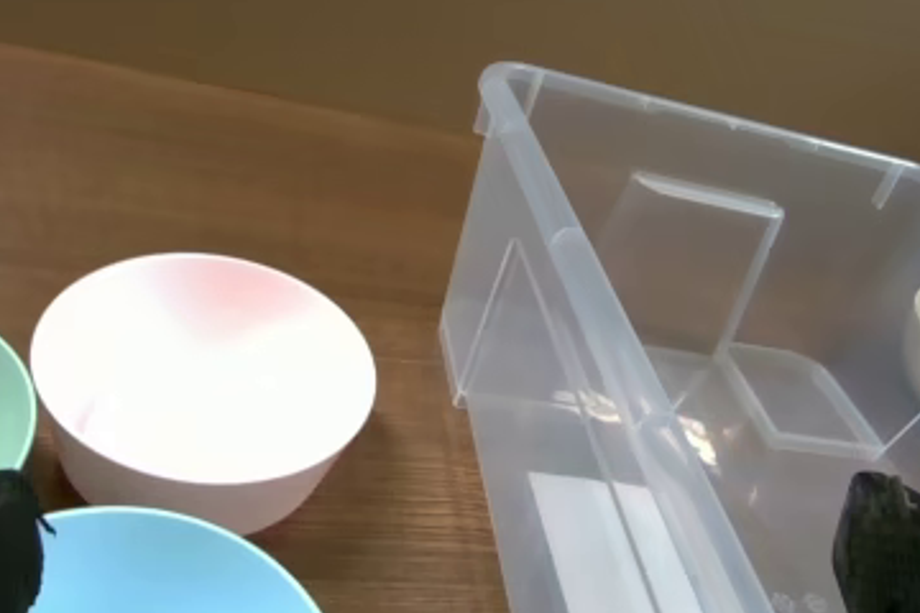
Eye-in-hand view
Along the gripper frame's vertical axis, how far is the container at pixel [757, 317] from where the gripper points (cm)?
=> The up/down offset of the container at pixel [757, 317] from the tool axis, in the end effector's frame, is 19.1 cm down.
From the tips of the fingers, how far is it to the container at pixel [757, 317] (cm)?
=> The fingertips are 42.8 cm from the container at pixel [757, 317].
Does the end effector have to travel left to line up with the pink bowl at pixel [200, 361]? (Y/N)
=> Y
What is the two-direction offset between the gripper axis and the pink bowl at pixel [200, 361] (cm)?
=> To line the gripper up with the pink bowl at pixel [200, 361] in its own frame, it should move 10.1 cm left and 13.2 cm down.
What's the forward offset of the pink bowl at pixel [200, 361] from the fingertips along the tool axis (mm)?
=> Close to 212 mm.
